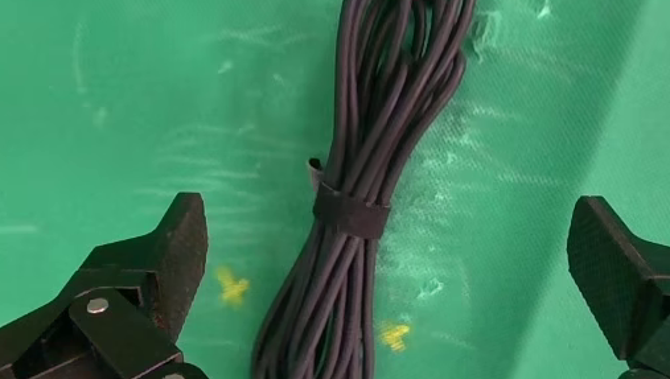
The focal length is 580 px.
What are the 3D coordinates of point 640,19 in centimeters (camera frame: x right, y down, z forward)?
(9.9, -5.5, 18.1)

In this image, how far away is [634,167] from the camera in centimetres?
18.9

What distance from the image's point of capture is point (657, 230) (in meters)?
0.193

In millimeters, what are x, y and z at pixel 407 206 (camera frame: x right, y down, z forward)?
(25, 6, 198)

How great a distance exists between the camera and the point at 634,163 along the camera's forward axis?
0.620ft

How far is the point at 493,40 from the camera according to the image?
0.606 ft

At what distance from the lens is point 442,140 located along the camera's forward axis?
193 mm

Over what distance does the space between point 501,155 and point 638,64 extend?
0.053m

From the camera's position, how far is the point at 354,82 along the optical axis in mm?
173

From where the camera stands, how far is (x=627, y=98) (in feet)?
0.608

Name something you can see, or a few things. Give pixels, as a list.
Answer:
- data cable (373, 185)

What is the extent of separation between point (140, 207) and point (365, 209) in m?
0.083

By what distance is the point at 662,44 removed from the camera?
0.595 feet

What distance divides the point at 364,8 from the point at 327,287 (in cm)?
8.7
